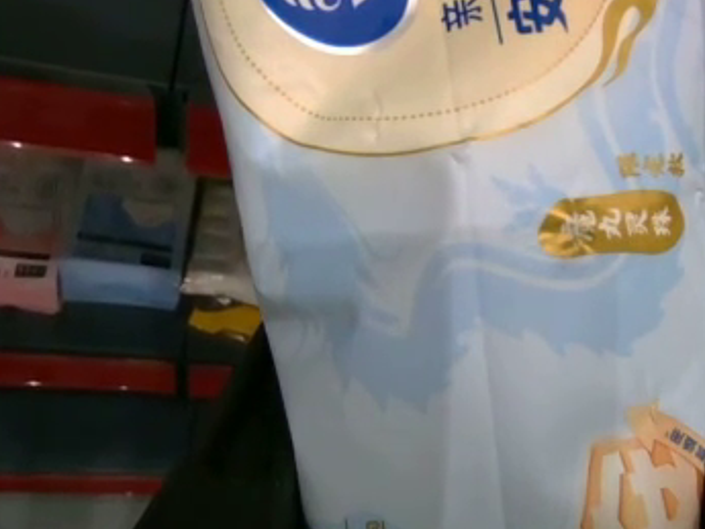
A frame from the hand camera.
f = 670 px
The distance between the lens and pixel (99, 521) is 107 cm.
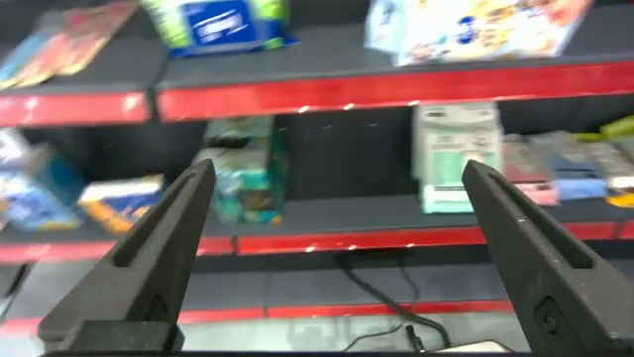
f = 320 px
The distance between the lens and pixel (561, 25) is 37 cm.
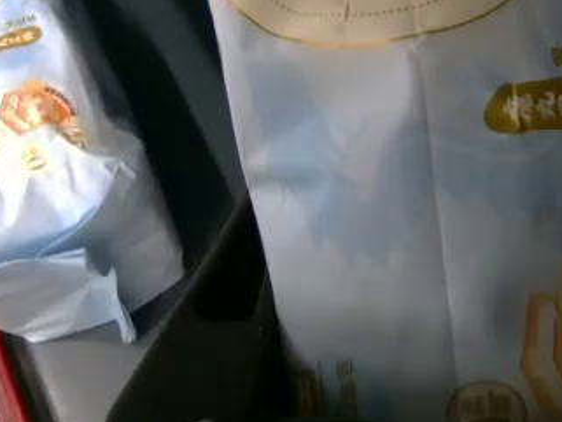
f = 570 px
The distance between the lens and pixel (305, 372) is 9 cm.
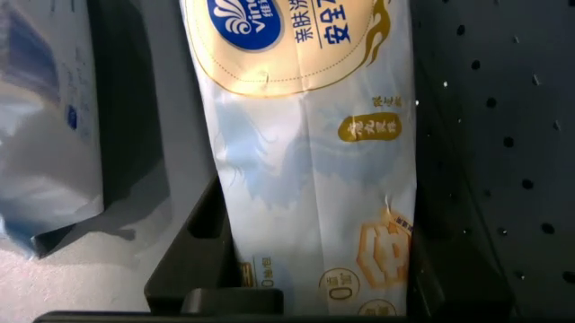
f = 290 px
The distance between the lens and pixel (154, 117) is 20 cm.
